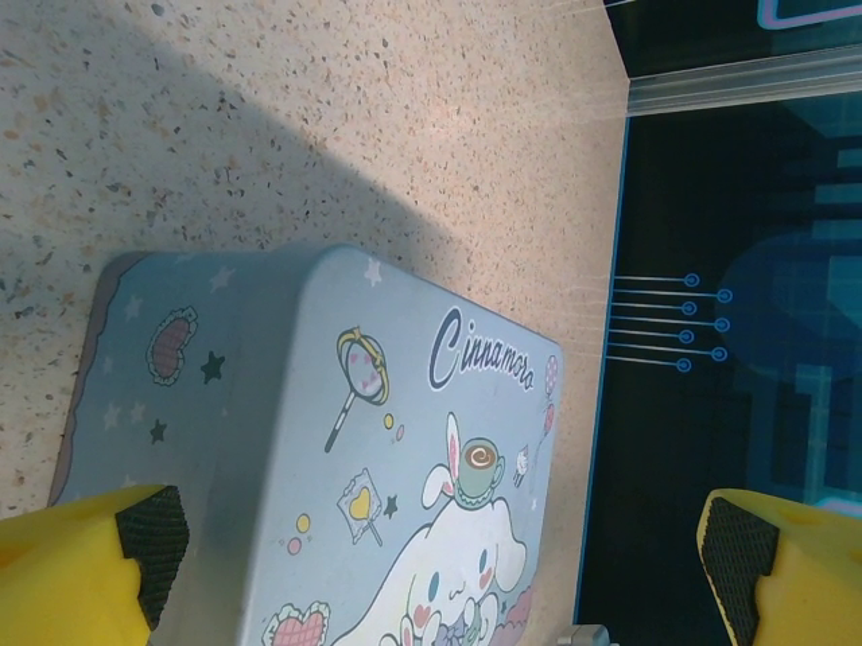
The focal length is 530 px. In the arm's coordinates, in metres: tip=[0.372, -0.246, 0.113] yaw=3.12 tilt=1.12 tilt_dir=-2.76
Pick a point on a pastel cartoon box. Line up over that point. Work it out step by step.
Pastel cartoon box: at (348, 424)
Spot straight below the gripper: (325, 485)
Gap right in the image ≈ 0.007 m
Gap up in the image ≈ 0.011 m
Image right, in the arm's axes = (cos(yaw), sin(yaw)) = (cos(3.12), sin(3.12)) = (-1.000, 0.022)
Image up, in the arm's axes = (-sin(yaw), cos(yaw)) = (-0.022, -1.000)
Move = gap right · image right + gap up · image up = 0.007 · (-1.000, 0.022) + 0.011 · (-0.022, -1.000) = (-0.007, -0.011) m
Goal = tip + move = (0.372, -0.246) + (-0.007, -0.011) = (0.365, -0.257) m
Distance to move = √((-0.007)² + (-0.011)²) = 0.013 m
Lined up before the move (within 0.02 m)? 0.013 < 0.02, so yes
